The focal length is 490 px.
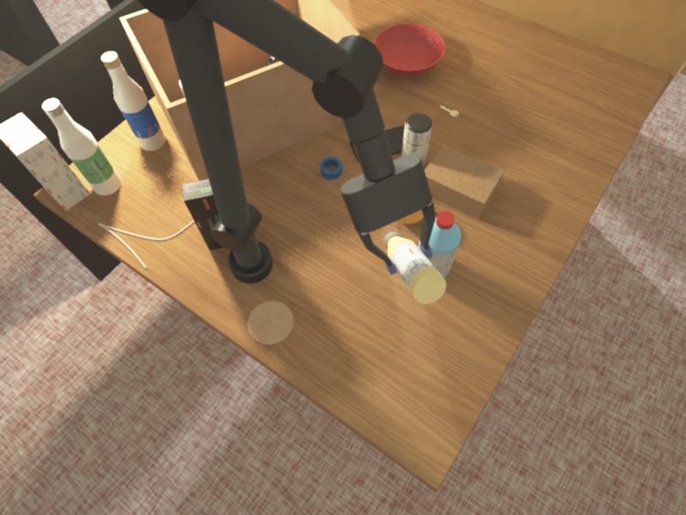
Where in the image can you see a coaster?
(270, 323)

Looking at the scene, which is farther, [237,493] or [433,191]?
[237,493]

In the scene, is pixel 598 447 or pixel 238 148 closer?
pixel 238 148

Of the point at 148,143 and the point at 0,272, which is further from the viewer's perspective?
the point at 0,272

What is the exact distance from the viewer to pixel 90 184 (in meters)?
1.045

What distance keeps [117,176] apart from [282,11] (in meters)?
0.721

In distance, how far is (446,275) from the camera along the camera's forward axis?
3.119 feet

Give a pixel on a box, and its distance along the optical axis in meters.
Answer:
(462, 181), 0.991 meters

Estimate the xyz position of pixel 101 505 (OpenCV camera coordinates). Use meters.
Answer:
(-0.649, 0.665, 1.322)

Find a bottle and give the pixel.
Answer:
[134, 105]

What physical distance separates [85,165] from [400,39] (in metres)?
0.814

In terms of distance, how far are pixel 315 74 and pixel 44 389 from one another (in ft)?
4.646

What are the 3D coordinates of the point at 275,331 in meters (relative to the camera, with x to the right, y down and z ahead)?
(-0.123, 0.136, 0.899)

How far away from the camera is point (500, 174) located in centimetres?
99.7

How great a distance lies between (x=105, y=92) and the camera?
130.4 centimetres

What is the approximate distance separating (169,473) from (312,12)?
4.083ft

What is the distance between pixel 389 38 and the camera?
4.130 ft

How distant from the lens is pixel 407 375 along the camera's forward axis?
0.857 m

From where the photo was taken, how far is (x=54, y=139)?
1.249 m

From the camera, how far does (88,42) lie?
1195 millimetres
